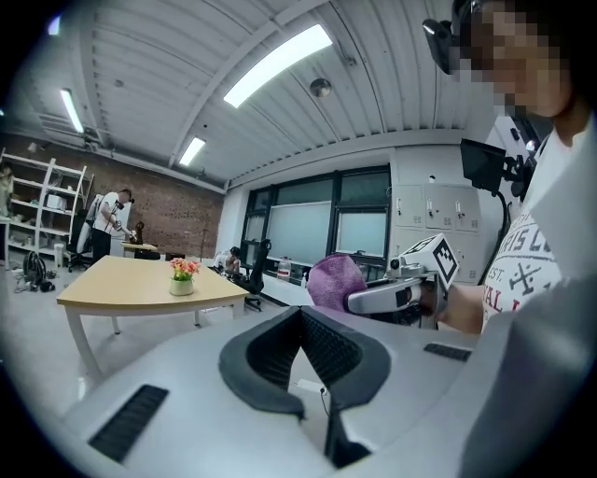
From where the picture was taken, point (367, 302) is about 0.147 meters away.
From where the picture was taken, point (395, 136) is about 1.612 meters away.
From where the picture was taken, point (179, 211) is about 3.440 meters away.
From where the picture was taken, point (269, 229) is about 3.497 meters away.
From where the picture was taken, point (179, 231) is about 3.476 meters away.
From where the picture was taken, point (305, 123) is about 1.862 meters away.
